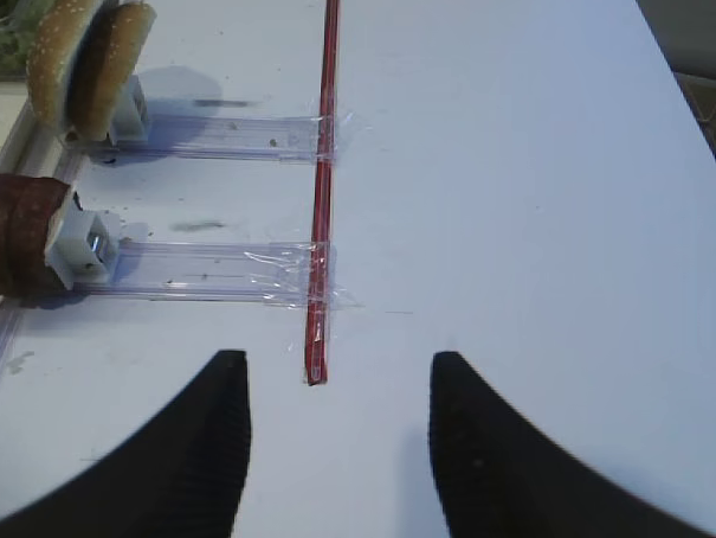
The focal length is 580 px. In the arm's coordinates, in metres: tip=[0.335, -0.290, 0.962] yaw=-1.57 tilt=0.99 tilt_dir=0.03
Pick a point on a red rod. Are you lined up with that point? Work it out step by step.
Red rod: pixel (323, 184)
Where the gripper would land if lowered straight down: (355, 527)
Offset right in the image ≈ -0.017 m
Offset up in the image ≈ 0.202 m
Image right, in the arm's axes = (cos(yaw), sin(yaw)) = (cos(-1.57), sin(-1.57)) = (0.001, -1.000)
Image up, in the arm's axes = (-sin(yaw), cos(yaw)) = (1.000, 0.001)
Move = offset right × image right + offset up × image up = -0.017 × (0.001, -1.000) + 0.202 × (1.000, 0.001) = (0.202, 0.017) m
Goal = tip + move = (0.335, -0.290) + (0.202, 0.017) = (0.537, -0.273) m
Length of the move = √(0.202² + 0.017²) = 0.203 m
Lined up (within 0.02 m)? 0.203 ≥ 0.02, so no
